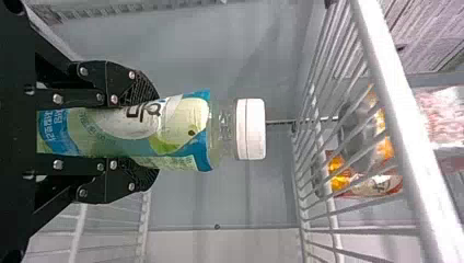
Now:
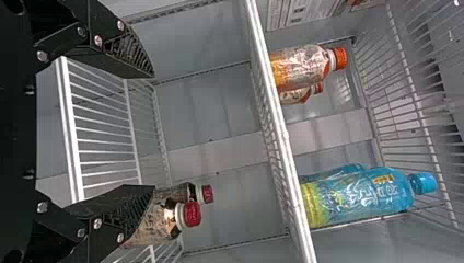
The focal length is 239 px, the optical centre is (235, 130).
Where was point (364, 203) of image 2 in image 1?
out of view
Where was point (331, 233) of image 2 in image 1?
out of view
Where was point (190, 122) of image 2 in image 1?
[194, 191]
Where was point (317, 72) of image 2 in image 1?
out of view
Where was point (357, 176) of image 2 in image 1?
out of view
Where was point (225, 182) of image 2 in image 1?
out of view
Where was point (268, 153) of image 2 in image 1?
out of view
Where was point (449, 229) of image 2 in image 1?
out of view
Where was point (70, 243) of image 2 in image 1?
on the gripper
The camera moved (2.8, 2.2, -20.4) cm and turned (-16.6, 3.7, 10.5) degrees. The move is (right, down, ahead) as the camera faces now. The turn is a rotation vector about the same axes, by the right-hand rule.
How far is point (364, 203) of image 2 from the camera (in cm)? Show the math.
In image 1: out of view, so can't triangulate
Depth by eye ≈ 33.3 cm
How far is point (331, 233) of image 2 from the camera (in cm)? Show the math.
In image 1: out of view, so can't triangulate
Depth by eye ≈ 56.5 cm
